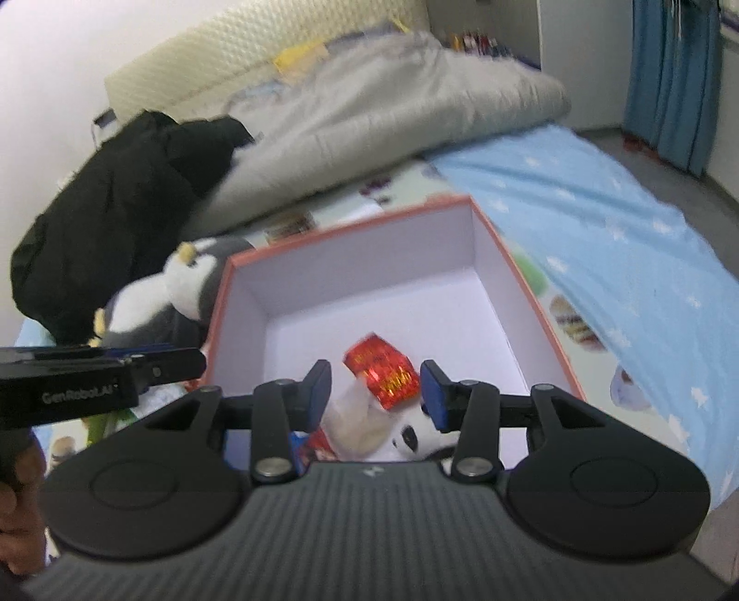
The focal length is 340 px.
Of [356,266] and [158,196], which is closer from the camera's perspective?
[356,266]

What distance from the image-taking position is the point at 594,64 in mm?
1301

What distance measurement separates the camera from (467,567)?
0.034 m

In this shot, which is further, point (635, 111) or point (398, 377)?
point (635, 111)

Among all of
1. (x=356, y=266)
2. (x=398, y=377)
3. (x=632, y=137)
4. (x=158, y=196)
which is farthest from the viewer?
(x=632, y=137)

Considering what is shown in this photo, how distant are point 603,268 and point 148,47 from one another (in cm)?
223.1

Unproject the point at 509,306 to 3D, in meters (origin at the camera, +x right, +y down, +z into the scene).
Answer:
(0.141, 0.019, 0.341)

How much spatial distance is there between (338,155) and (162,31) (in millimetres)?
1725

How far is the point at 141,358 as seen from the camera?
0.464 ft

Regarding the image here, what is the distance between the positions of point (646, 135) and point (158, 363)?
7.966 feet

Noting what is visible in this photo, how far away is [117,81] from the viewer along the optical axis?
4.154 feet

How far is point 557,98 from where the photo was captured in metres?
0.697

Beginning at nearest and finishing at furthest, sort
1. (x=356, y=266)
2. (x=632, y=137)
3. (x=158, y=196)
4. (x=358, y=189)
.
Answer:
(x=356, y=266), (x=158, y=196), (x=358, y=189), (x=632, y=137)

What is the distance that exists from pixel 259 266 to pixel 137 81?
1860mm

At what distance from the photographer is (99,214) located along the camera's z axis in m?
0.515

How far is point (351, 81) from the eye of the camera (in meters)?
0.878

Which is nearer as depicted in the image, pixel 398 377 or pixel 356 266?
pixel 398 377

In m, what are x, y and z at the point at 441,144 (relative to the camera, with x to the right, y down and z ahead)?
(0.148, -0.317, 0.705)

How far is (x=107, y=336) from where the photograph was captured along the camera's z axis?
38.9cm

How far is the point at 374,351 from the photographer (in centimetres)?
39.2

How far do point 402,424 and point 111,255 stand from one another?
0.585 meters

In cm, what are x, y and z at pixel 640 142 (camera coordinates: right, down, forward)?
(170.8, -93.7, 156.6)

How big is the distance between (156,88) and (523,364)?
2.083 m
